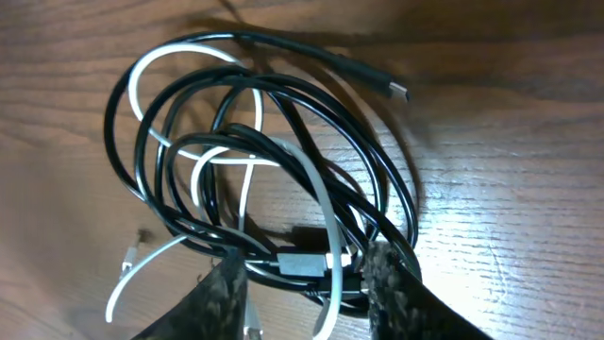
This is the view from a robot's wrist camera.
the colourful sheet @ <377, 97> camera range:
colourful sheet not visible
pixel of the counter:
<511, 189>
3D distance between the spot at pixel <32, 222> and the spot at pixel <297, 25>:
35 cm
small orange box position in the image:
small orange box not found
